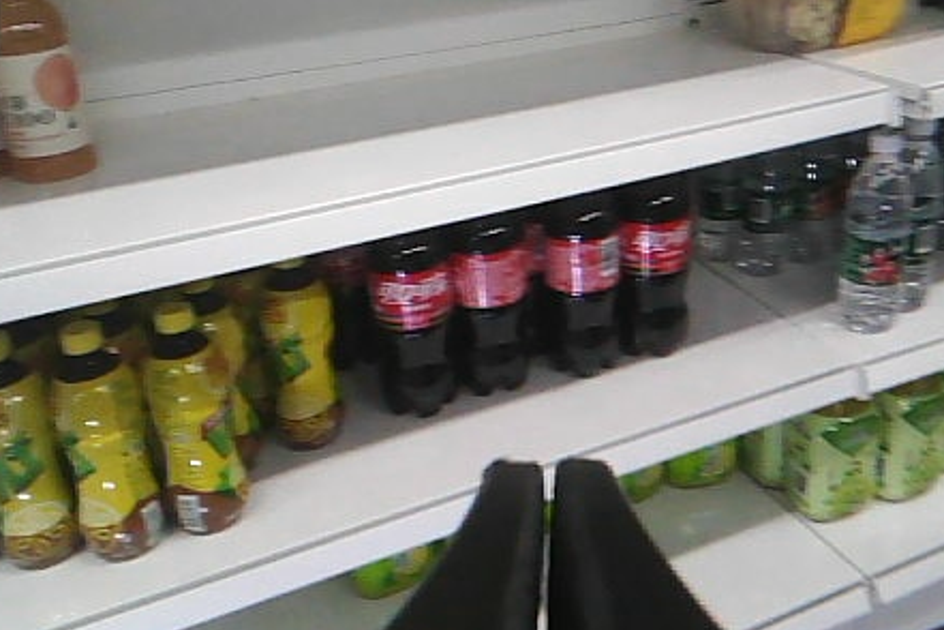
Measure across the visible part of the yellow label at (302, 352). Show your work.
True span ≈ 5.2 cm
Opposite edges: (272, 357), (329, 349)
Span in the image = √((329 - 272)² + (357 - 349)²) = 58 px
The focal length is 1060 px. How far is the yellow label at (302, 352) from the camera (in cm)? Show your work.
Distance from the camera = focal length × true span / span in the image = 1060 × 5.2 / 58 = 95.0 cm
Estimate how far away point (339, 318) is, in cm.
104.0
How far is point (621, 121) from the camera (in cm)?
93.7
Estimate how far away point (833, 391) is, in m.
1.104
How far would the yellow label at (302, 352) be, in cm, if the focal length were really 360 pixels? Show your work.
Distance from the camera = focal length × true span / span in the image = 360 × 5.2 / 58 = 32.3 cm
